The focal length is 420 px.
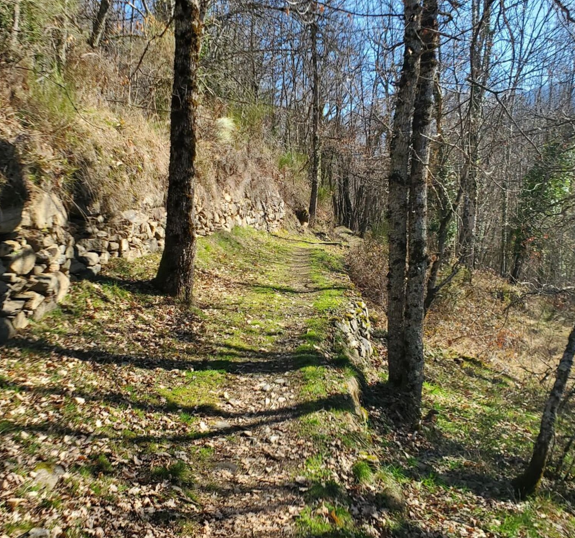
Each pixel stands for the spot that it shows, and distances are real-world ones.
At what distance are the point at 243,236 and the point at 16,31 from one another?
26.4 ft

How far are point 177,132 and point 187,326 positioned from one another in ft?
9.45

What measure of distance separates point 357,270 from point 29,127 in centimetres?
1090

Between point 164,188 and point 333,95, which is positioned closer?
point 164,188

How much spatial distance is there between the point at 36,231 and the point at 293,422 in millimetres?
3717

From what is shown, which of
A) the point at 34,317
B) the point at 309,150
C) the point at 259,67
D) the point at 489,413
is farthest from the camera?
the point at 309,150

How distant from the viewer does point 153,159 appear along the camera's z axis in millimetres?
8221

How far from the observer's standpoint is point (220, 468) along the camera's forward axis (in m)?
3.95

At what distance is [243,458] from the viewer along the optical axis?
4.14m

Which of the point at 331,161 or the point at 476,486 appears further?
the point at 331,161

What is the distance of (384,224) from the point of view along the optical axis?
1798 cm

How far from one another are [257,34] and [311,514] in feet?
56.8

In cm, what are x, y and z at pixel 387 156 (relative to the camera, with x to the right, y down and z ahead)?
(244, -277, 1046)

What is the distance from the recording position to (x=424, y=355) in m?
10.3

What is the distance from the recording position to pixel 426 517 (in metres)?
4.59

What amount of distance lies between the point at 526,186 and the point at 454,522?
1485 cm

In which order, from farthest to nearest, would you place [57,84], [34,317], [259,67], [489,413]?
[259,67], [489,413], [57,84], [34,317]

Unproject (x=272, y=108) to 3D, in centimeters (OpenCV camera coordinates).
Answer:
(-74, -772, 2008)

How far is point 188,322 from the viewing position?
638 cm

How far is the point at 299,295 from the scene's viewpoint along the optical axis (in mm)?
9379

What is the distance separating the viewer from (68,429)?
3.70 metres

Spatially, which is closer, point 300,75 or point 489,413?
point 489,413

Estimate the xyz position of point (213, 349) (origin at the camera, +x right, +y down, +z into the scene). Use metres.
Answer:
(-1.05, 1.12, 5.97)
